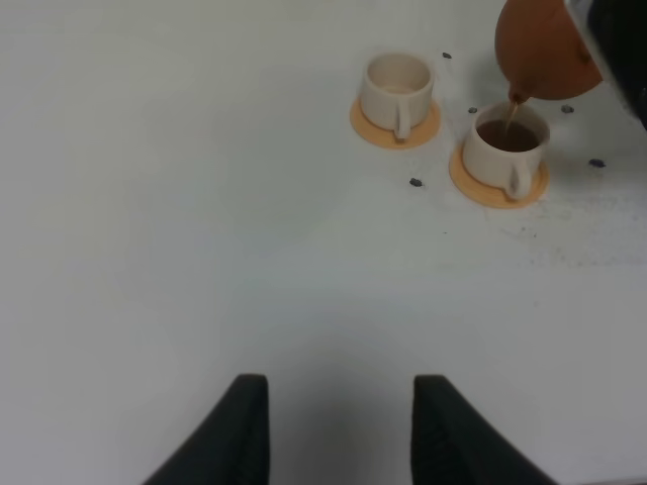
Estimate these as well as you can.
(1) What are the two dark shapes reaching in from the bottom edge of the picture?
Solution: They are the fingers of the gripper.
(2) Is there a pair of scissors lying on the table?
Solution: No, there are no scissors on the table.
(3) Which is farther away in this picture, the spot at pixel (306, 43) or the spot at pixel (29, 156)?
Solution: The spot at pixel (306, 43).
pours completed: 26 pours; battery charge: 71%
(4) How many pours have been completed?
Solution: 26 pours have been completed.
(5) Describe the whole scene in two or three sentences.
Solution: A brown vessel at the upper right is pouring a brownish liquid into a pale cup on a round tan coaster. Another pale cup on a matching coaster stands nearby on a light, mostly bare surface with a few small dark marks. Two dark gripper fingers reach in from the bottom edge.
(6) Work out which of the brown teapot located at (541, 52) and the spot at pixel (325, 57) is closer to the camera.
Solution: The brown teapot located at (541, 52).
(7) Depth reading at the orange saucer located at (376, 123)? Round it.
Solution: ~0.52 m.
